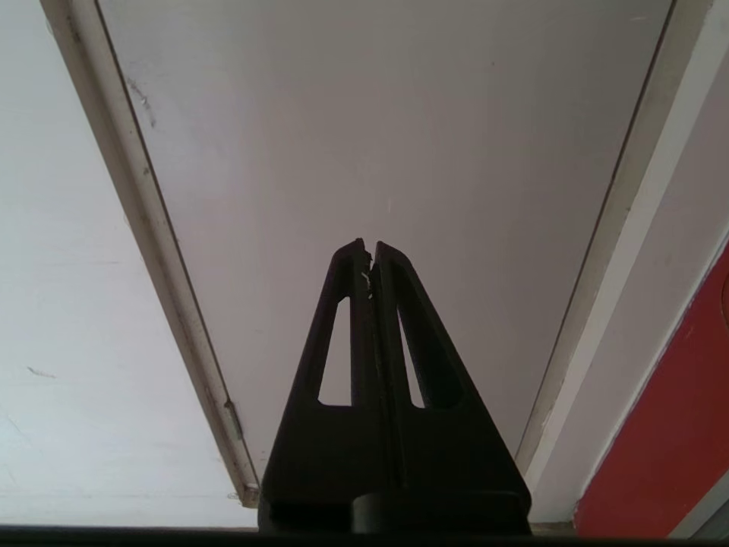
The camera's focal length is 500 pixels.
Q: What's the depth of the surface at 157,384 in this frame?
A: Around 0.719 meters
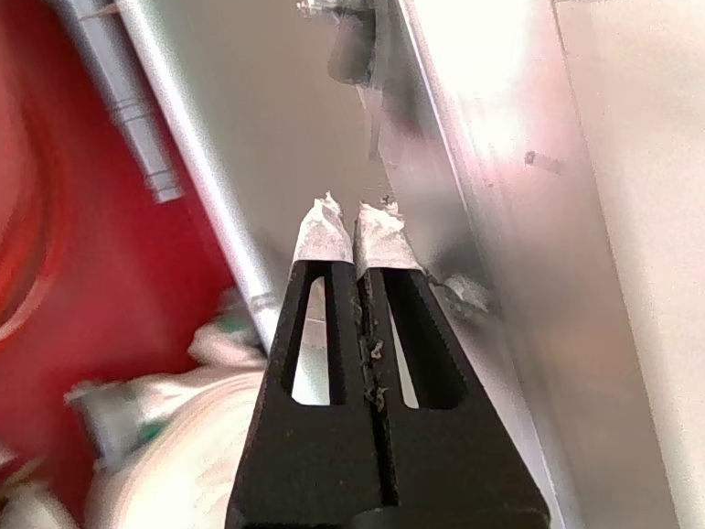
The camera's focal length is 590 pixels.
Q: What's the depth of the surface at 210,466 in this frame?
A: Around 0.669 meters
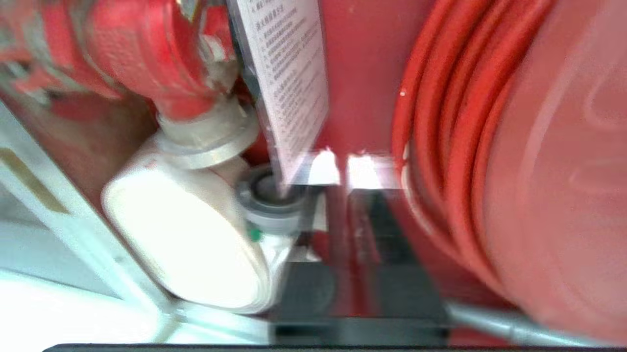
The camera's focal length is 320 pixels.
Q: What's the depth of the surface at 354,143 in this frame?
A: Around 0.379 meters
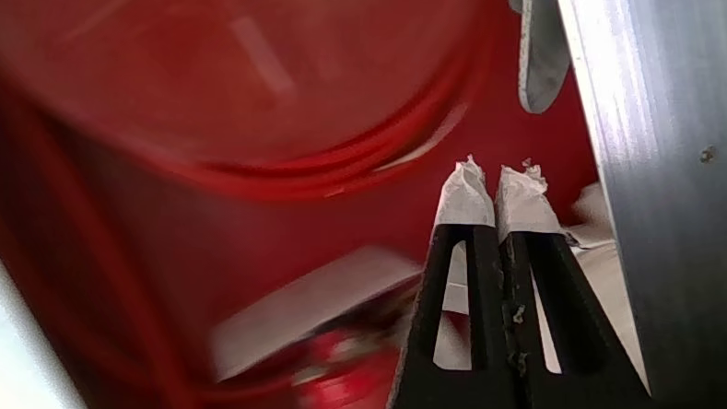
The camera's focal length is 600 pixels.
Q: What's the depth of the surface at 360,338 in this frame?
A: Around 0.629 meters
